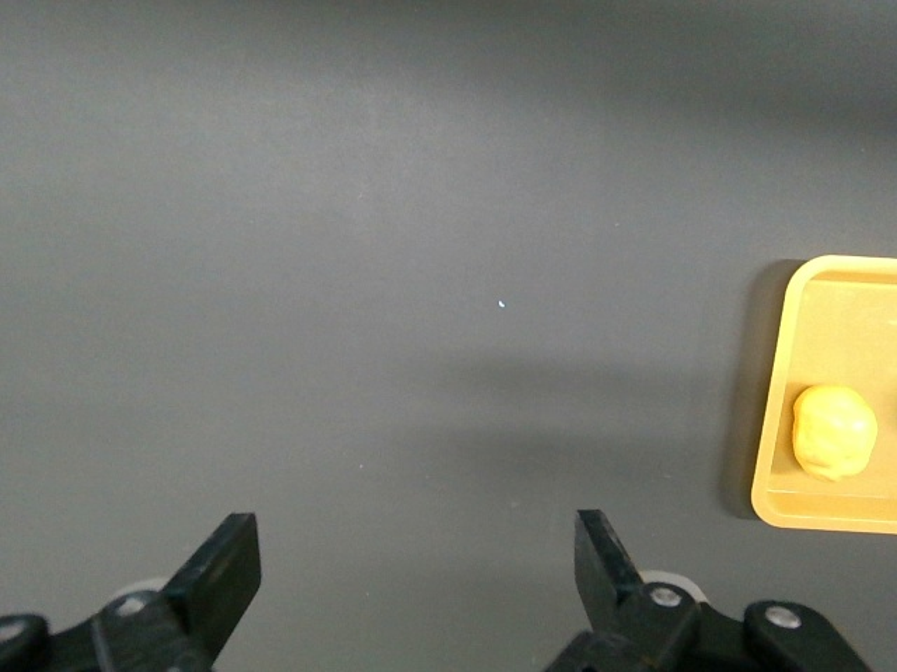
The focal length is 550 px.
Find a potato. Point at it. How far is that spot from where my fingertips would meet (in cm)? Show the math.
Where the fingertips would meet: pixel (418, 547), depth ≈ 16.4 cm
Potato: pixel (834, 431), depth ≈ 47.9 cm
Ahead = object depth − fingertip depth = 47.9 − 16.4 = 31.5 cm
Right of the fingertips ≈ 35.0 cm
Down from the fingertips ≈ 1.8 cm
Total distance = √(ahead² + right² + down²) = √(31.5² + 35.0² + 1.8²) = 47.1 cm
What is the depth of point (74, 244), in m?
0.510
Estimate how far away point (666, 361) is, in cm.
52.3
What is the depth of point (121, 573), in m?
0.573
